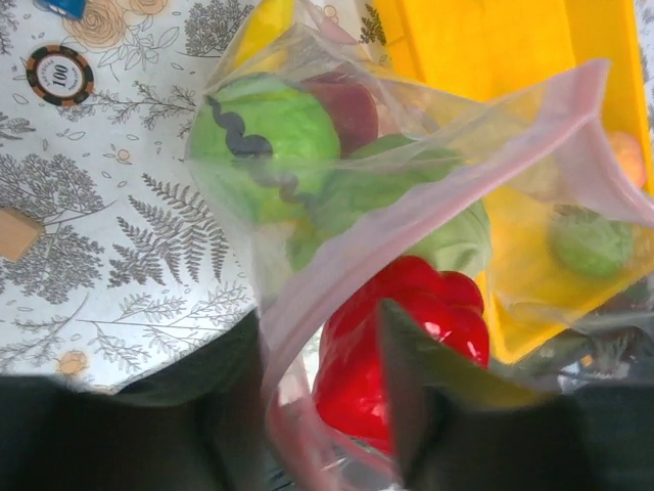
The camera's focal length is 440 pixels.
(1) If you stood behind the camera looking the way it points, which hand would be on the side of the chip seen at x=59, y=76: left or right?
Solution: left
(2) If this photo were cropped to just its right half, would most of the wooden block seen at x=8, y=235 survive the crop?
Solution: no
